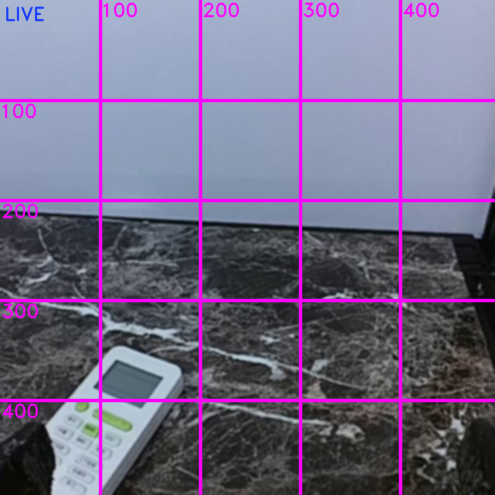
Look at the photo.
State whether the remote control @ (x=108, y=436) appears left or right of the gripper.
left
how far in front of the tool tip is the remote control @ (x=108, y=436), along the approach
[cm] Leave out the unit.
10.0
